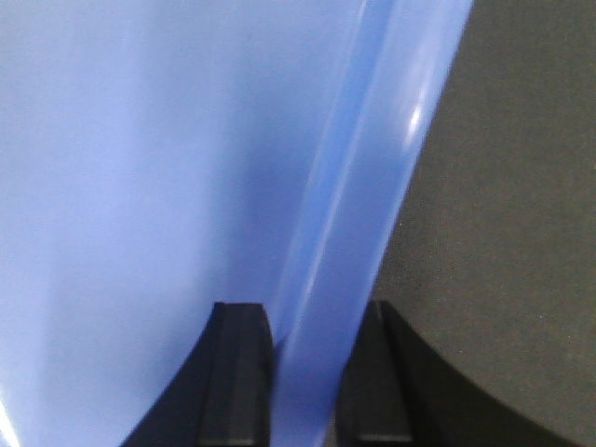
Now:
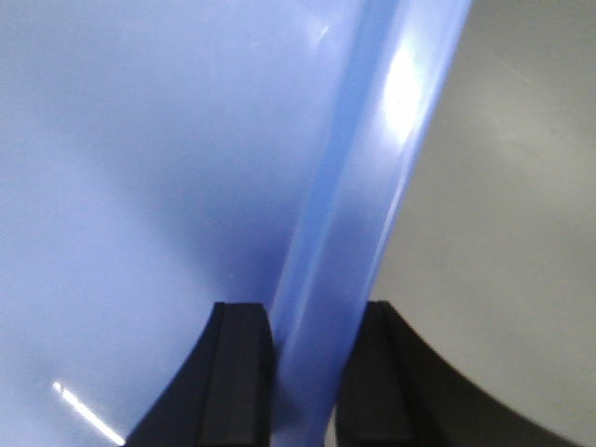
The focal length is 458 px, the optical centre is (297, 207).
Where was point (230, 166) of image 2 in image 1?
[250, 186]
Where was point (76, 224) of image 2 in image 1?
[95, 241]
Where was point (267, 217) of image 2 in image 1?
[286, 237]
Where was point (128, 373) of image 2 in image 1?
[143, 390]
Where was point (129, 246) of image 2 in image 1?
[148, 264]
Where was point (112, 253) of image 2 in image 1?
[130, 271]
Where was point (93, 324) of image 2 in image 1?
[110, 341]
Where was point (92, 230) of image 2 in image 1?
[111, 247]
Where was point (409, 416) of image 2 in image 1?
on the gripper
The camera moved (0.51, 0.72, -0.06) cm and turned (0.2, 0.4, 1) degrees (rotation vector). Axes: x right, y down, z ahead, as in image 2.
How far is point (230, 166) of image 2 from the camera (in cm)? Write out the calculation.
Same point in image 1: (250, 186)
Lens distortion: small
With the camera's turn undone = (250, 186) rotated by (-0.2, -0.4, -1) degrees = (246, 188)
Parallax in y = 188 - 166 = 22 px
Pixels from centre = 188 - 207 = -19 px
Depth = (focal length × move down - pixels from centre × move ahead) / parallax = (458 × 0.72 - (-19) × (-0.06)) / 22 = (329.76 - 1.14) / 22 = 328.62 / 22 = 14.9 cm
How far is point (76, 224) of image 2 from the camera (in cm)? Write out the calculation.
Same point in image 1: (95, 241)
Lens distortion: small
With the camera's turn undone = (95, 241) rotated by (-0.2, -0.4, -1) degrees = (92, 246)
Parallax in y = 246 - 224 = 22 px
Pixels from centre = 246 - 207 = 39 px
Depth = (focal length × move down - pixels from centre × move ahead) / parallax = (458 × 0.72 - 39 × (-0.06)) / 22 = (329.76 - (-2.34)) / 22 = 332.1 / 22 = 15.1 cm
